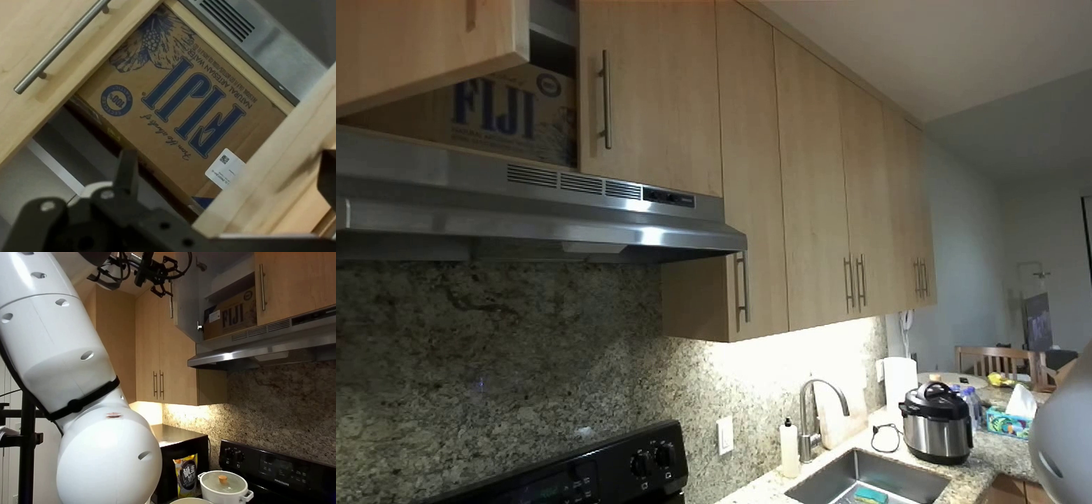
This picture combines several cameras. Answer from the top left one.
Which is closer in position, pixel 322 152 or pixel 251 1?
pixel 322 152

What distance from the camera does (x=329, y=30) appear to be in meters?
0.44

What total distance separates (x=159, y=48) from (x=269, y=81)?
169 mm

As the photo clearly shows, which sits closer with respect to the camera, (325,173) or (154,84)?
(325,173)

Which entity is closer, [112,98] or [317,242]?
[317,242]

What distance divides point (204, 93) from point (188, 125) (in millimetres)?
53

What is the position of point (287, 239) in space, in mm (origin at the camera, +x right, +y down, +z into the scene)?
(35, 33, 96)

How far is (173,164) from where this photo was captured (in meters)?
0.48

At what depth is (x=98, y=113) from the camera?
0.48 meters

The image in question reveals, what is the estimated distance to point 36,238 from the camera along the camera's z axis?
0.09 meters

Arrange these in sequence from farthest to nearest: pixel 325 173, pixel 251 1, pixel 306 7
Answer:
pixel 251 1 > pixel 306 7 > pixel 325 173

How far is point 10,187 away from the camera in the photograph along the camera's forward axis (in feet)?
2.09

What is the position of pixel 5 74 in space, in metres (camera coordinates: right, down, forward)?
(-0.218, -0.069, 0.448)

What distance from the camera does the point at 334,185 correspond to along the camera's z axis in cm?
14.5

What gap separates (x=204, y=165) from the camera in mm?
483

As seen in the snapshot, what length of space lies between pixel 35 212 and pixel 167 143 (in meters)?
0.38

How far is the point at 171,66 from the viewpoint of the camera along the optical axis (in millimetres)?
491

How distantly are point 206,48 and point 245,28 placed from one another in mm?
61

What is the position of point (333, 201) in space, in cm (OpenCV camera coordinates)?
(7.2, 3.3, 14.7)

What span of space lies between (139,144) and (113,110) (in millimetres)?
62

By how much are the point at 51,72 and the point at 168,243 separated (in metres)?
0.41

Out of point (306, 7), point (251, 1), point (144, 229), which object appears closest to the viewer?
point (144, 229)

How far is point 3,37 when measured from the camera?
17.95 inches
